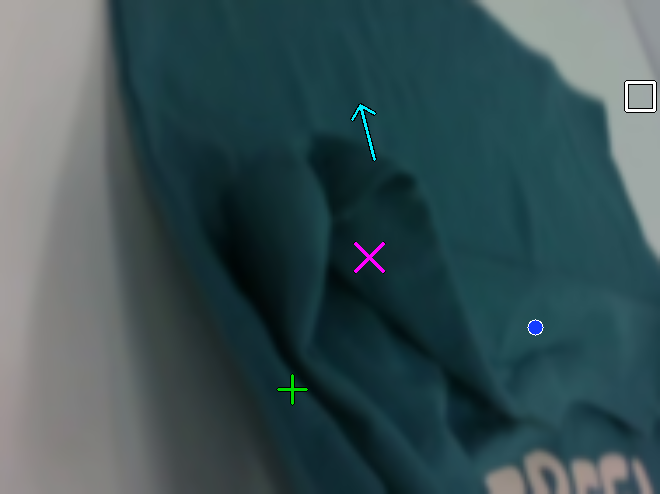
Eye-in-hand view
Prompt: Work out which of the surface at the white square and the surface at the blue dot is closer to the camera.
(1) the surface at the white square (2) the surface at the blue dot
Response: 2

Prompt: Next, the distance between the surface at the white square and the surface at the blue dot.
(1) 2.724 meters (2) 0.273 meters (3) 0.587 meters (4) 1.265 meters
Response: 3

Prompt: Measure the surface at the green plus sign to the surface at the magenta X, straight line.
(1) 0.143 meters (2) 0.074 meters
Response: 2

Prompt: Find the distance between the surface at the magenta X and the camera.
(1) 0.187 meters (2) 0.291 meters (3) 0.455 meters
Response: 2

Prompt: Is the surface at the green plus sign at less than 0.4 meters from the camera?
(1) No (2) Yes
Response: 2

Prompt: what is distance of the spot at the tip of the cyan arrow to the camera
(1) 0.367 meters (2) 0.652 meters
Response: 1

